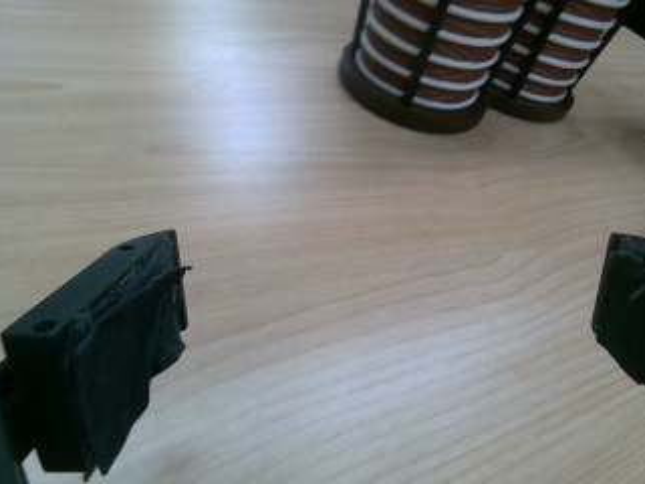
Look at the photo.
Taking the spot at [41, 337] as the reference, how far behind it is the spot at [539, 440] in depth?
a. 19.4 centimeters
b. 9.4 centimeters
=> b
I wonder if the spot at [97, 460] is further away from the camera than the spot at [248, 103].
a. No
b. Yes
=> a
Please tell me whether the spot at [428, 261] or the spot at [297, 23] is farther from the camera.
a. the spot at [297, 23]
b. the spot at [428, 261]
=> a
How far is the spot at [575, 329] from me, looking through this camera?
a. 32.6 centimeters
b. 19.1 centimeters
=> b
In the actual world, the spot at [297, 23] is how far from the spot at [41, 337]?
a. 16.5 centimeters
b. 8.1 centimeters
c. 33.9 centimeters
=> c
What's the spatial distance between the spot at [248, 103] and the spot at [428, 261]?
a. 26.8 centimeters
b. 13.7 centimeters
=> b
